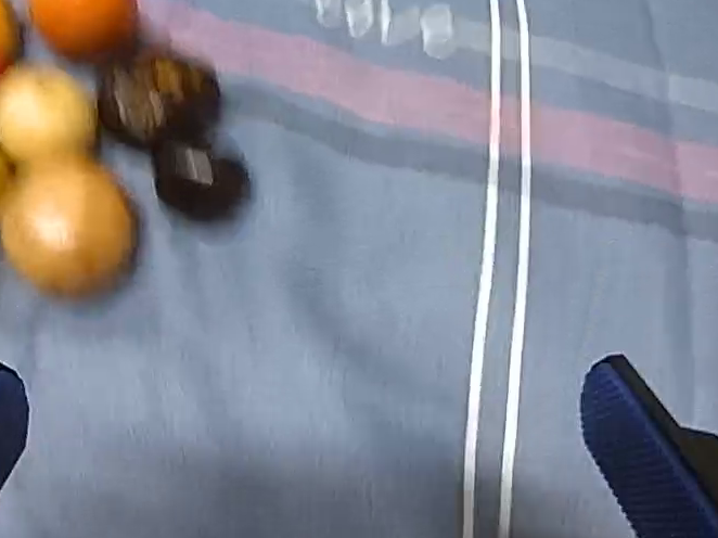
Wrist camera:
The dark fruit at (204, 183) measures 3.2cm across.
The z-distance from the camera to the blue cloth is 17.9cm.
